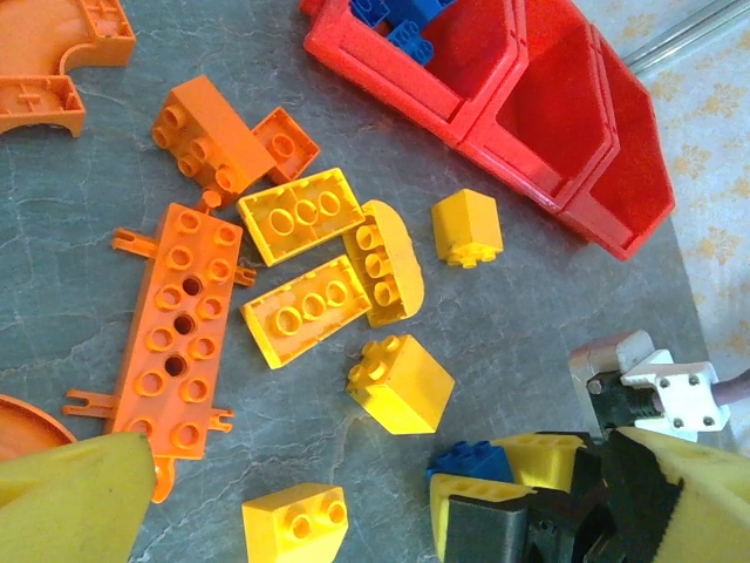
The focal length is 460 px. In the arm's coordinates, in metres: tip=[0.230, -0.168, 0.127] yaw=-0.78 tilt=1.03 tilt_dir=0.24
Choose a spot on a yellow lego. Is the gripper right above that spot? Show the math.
Yellow lego: at (293, 523)
Where the gripper would land: (197, 458)
Offset right in the image ≈ 0.035 m
Offset up in the image ≈ -0.023 m
Image right, in the arm's axes = (cos(yaw), sin(yaw)) = (cos(-0.78), sin(-0.78)) = (0.711, -0.703)
Image up, in the arm's axes = (-sin(yaw), cos(yaw)) = (0.703, 0.711)
Move = offset right × image right + offset up × image up = 0.035 × (0.711, -0.703) + (-0.023) × (0.703, 0.711) = (0.009, -0.041) m
Goal = tip + move = (0.230, -0.168) + (0.009, -0.041) = (0.239, -0.209) m
Length of the move = √(0.009² + (-0.041)²) = 0.042 m
Lined up (within 0.02 m)? 0.042 ≥ 0.02, so no
